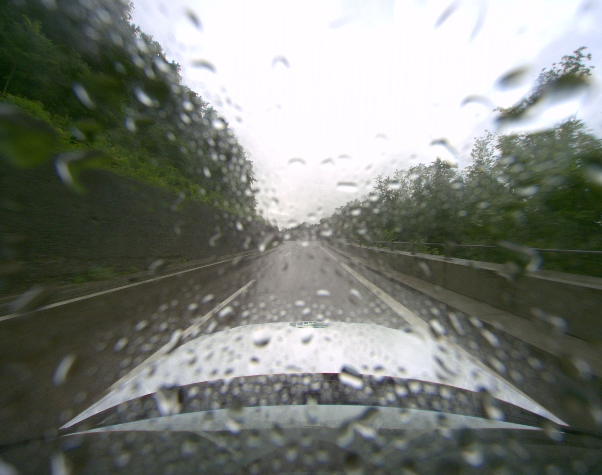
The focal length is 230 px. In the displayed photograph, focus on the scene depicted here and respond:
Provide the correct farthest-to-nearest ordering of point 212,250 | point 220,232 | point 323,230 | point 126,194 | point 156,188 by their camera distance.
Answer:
point 323,230 → point 220,232 → point 212,250 → point 156,188 → point 126,194

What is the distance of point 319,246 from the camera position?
38870 millimetres

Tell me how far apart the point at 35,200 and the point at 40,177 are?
99cm

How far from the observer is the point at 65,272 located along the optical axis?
279 inches

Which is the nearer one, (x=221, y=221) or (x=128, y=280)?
(x=128, y=280)

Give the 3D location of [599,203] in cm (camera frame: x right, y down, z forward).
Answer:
(842, -92, 644)

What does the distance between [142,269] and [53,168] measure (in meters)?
4.73

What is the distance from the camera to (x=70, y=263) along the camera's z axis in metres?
7.30

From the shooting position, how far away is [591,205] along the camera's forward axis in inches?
258

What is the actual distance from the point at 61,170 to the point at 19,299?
4.77 meters

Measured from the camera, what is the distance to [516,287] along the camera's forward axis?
3.76 metres

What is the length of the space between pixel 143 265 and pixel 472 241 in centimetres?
1492

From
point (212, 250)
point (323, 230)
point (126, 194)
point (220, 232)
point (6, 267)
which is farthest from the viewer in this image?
point (323, 230)

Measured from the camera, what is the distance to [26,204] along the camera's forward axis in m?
6.71

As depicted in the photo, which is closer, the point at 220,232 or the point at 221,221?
the point at 220,232

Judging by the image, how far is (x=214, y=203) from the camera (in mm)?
31316

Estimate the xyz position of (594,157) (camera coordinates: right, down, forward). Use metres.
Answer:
(7.93, -2.13, 6.17)

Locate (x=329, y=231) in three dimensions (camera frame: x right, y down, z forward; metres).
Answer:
(4.12, -0.83, 38.75)

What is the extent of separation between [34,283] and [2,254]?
983 millimetres

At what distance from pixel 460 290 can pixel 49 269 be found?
37.2 ft

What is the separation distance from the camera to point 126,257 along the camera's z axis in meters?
9.62

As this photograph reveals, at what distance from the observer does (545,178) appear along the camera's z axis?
574 centimetres

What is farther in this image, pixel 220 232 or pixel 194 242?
pixel 220 232
